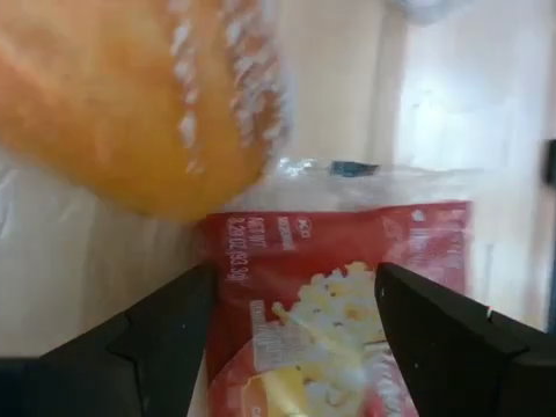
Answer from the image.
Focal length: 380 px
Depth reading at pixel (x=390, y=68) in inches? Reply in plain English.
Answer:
Pixel (x=390, y=68) sits 6.5 inches from the camera.
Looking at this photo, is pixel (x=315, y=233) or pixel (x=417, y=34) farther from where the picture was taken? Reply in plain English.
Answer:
In terms of distance to the camera, between pixel (x=315, y=233) and pixel (x=417, y=34) the larger belongs to pixel (x=417, y=34).
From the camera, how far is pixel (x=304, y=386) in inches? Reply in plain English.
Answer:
Seen from the camera, pixel (x=304, y=386) lies at a depth of 4.9 inches.
